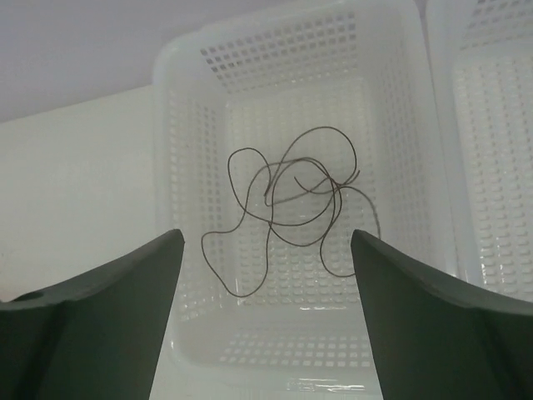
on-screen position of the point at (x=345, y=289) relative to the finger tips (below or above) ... below
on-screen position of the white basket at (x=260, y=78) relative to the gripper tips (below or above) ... above
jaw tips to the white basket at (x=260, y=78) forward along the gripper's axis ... 29.1 centimetres
